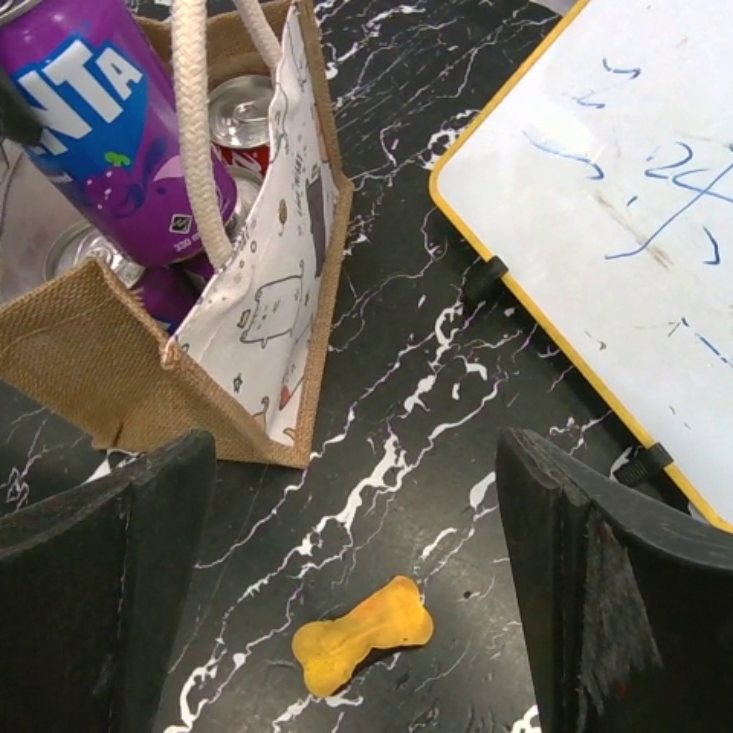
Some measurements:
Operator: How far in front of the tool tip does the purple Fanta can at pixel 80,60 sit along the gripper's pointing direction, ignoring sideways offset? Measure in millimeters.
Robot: Around 126 millimeters.
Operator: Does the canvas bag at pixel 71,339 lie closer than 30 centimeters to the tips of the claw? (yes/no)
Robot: Yes.
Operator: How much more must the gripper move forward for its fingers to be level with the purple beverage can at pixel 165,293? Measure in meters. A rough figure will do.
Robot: Around 0.15 meters.
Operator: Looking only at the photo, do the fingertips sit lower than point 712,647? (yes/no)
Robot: No.
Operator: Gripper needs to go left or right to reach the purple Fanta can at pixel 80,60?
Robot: Left.
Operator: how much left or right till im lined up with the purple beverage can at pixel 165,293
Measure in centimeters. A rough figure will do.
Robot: Left: 10 centimeters.
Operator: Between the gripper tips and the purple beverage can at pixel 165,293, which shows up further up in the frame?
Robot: The purple beverage can at pixel 165,293.
